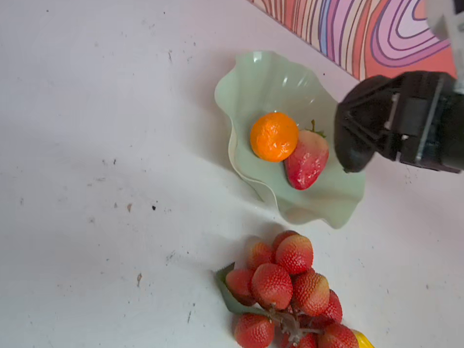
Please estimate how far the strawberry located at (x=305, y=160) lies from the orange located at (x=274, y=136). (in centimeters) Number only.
5.3
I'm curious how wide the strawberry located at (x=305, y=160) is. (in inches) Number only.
2.0
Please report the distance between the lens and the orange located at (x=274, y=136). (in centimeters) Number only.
39.8
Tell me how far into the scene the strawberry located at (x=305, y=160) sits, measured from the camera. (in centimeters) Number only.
41.8
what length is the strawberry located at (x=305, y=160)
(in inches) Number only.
2.8
